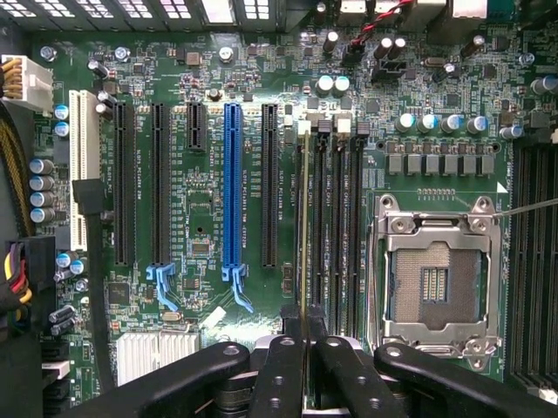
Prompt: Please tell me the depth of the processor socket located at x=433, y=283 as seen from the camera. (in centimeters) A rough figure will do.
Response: I'd say 20 cm.

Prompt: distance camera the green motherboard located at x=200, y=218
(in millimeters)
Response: About 197 mm.

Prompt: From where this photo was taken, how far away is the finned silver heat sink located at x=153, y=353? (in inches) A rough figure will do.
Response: The camera is 8 in from the finned silver heat sink located at x=153, y=353.

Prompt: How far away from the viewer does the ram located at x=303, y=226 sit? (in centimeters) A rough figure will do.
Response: It's roughly 19 cm from the lens.

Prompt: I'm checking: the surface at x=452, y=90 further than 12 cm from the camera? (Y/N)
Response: Y

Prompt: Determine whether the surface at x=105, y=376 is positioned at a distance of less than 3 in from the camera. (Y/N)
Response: N

